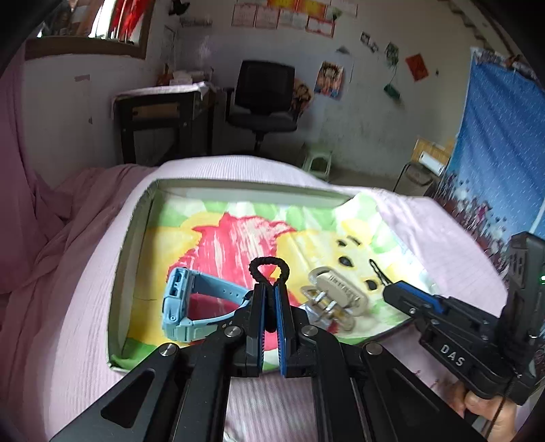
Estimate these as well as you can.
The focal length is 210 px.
the surface at (292, 118) depth value:
155.7 cm
the surface at (208, 122) depth value:
166.9 cm
the surface at (158, 180) depth value:
25.1 cm
the surface at (337, 320) depth value:
16.1 cm
